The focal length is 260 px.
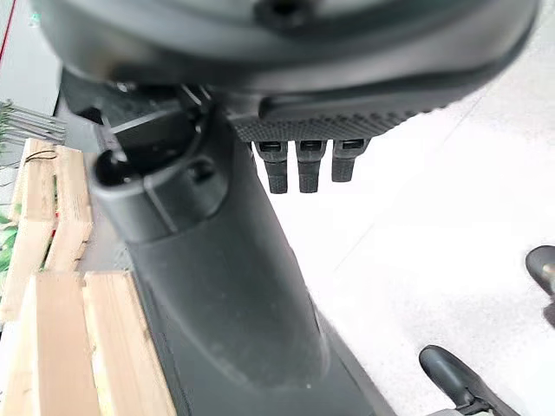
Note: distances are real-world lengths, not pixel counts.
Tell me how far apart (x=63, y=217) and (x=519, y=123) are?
3.409 ft

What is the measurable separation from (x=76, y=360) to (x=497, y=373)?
26.16 inches

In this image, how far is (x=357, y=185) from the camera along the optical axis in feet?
2.10

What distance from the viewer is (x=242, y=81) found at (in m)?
0.05

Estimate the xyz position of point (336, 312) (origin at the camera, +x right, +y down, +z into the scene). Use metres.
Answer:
(0.144, 0.234, 0.633)

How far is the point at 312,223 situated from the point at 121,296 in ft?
1.53

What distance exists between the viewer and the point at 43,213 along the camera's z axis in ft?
2.17

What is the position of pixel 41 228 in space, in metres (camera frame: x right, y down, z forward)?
(-0.576, 0.029, 0.631)

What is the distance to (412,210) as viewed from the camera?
557 millimetres

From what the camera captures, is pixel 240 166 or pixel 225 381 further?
pixel 225 381

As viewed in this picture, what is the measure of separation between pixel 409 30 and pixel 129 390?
46.0 centimetres

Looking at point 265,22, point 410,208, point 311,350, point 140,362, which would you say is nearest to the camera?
point 265,22

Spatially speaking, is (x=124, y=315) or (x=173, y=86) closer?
(x=173, y=86)

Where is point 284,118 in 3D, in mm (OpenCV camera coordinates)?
(2, -24, 64)

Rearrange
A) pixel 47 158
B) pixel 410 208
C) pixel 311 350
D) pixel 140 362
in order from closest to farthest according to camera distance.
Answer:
pixel 311 350, pixel 140 362, pixel 410 208, pixel 47 158

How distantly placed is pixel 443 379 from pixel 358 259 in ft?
0.87

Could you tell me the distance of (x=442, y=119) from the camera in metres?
0.54

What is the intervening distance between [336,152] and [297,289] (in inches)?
3.12

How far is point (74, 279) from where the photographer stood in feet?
1.46

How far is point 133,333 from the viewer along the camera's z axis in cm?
41.6

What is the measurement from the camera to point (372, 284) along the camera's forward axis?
0.59 meters

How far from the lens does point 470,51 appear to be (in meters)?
0.05
